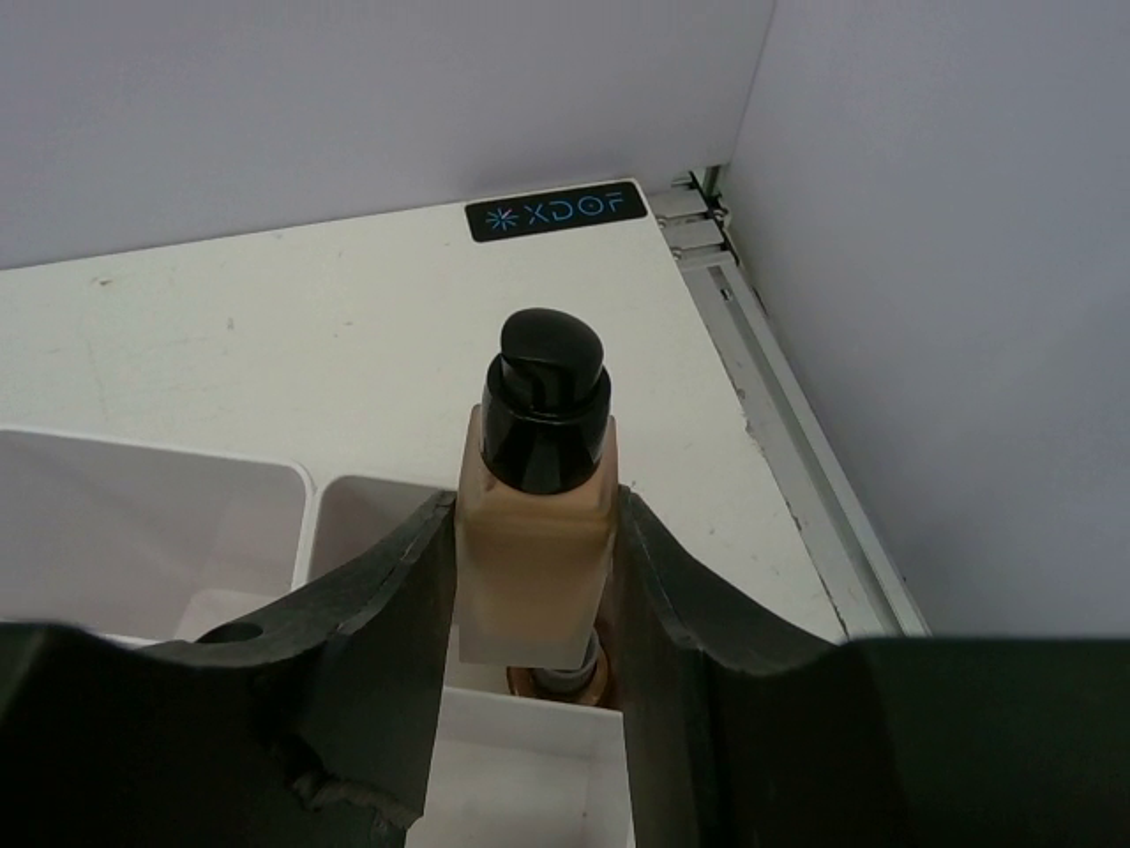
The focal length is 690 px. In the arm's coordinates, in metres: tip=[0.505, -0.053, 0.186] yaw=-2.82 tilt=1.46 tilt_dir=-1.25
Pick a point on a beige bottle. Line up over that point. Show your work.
Beige bottle: at (534, 610)
Spot straight below the gripper: (536, 511)
Offset right in the picture ≈ 0.000 m
Offset up in the picture ≈ -0.017 m
Picture right, in the arm's axes = (cos(yaw), sin(yaw)) = (cos(-2.82), sin(-2.82)) = (-0.949, -0.316)
Picture up, in the arm's axes = (-sin(yaw), cos(yaw)) = (0.316, -0.949)
Move = offset right × picture right + offset up × picture up = 0.000 × (-0.949, -0.316) + (-0.017) × (0.316, -0.949) = (-0.005, 0.016) m
Target = tip + move = (0.505, -0.053) + (-0.005, 0.016) = (0.500, -0.037) m
Length of the move = √((-0.005)² + 0.016²) = 0.017 m
Lined up before the move (within 0.02 m)? 0.017 < 0.02, so yes
